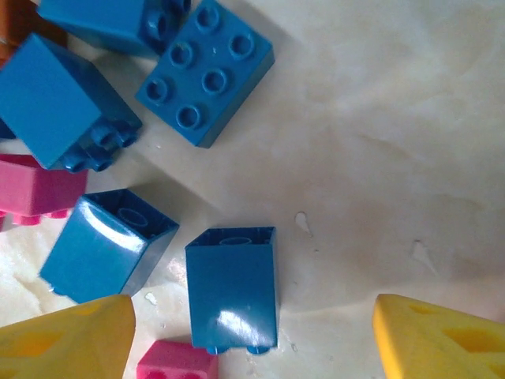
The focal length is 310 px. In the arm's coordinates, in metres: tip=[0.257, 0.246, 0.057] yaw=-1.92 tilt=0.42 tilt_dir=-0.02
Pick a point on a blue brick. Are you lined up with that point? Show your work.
Blue brick: pixel (216, 61)
Where the gripper would land: (260, 291)
Gap right in the picture: about -0.017 m
Gap up in the picture: about 0.082 m
Picture right, in the arm's axes = (cos(yaw), sin(yaw)) = (cos(-1.92), sin(-1.92)) = (-0.342, -0.940)
Picture up, in the arm's axes = (-sin(yaw), cos(yaw)) = (0.940, -0.342)
Move = gap right * picture right + gap up * picture up = -0.017 * (-0.342, -0.940) + 0.082 * (0.940, -0.342) = (0.083, -0.012) m
Goal = tip + move = (0.257, 0.246) + (0.083, -0.012) = (0.340, 0.234) m
Distance to move = sqrt(0.083^2 + (-0.012)^2) = 0.084 m
Lined up (within 0.02 m)? 0.084 >= 0.02, so no
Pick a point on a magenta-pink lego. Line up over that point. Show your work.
Magenta-pink lego: pixel (169, 359)
Where the gripper would land: (260, 291)
Gap right in the picture: about -0.044 m
Gap up in the picture: about -0.040 m
Picture right, in the arm's axes = (cos(yaw), sin(yaw)) = (cos(-1.92), sin(-1.92)) = (-0.342, -0.940)
Picture up, in the arm's axes = (-sin(yaw), cos(yaw)) = (0.940, -0.342)
Move = gap right * picture right + gap up * picture up = -0.044 * (-0.342, -0.940) + (-0.040) * (0.940, -0.342) = (-0.023, 0.055) m
Goal = tip + move = (0.257, 0.246) + (-0.023, 0.055) = (0.234, 0.301) m
Distance to move = sqrt((-0.023)^2 + 0.055^2) = 0.060 m
Lined up already (within 0.02 m)? 0.060 >= 0.02, so no
